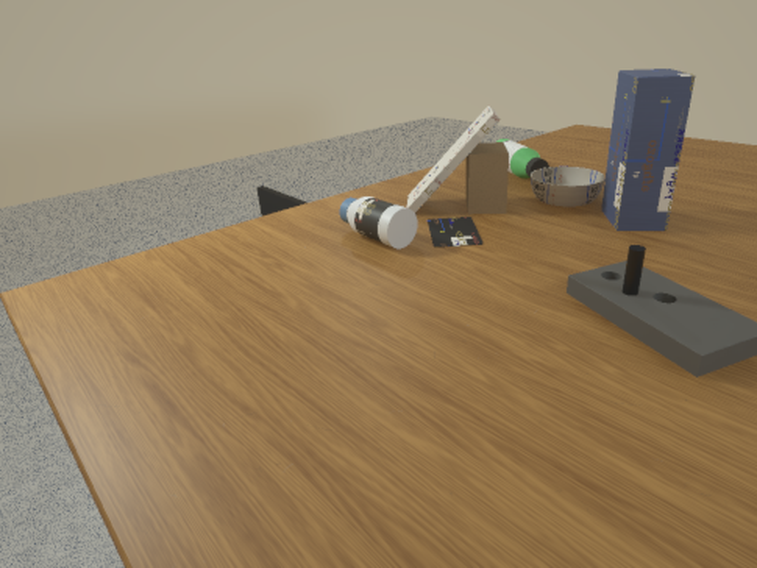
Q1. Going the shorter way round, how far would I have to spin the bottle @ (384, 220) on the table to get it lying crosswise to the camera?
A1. Approximately 49°.

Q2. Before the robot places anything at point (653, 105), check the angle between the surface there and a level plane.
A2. Approximately 90°.

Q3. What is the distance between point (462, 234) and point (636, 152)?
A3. Approximately 197 millimeters.

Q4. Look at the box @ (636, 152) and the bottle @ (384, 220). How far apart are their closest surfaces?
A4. Approximately 219 millimeters.

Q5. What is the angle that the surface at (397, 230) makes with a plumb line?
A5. Approximately 0°.

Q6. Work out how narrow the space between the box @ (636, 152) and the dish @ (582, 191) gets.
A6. Approximately 16 millimeters.

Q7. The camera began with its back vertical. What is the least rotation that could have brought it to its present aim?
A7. Approximately 27°.

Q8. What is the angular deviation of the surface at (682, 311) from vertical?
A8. Approximately 89°.

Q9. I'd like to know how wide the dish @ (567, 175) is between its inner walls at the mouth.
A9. Approximately 90 millimeters.

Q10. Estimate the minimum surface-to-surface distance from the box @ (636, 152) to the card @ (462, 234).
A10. Approximately 150 millimeters.

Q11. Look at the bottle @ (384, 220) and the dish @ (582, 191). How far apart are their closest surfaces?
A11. Approximately 190 millimeters.

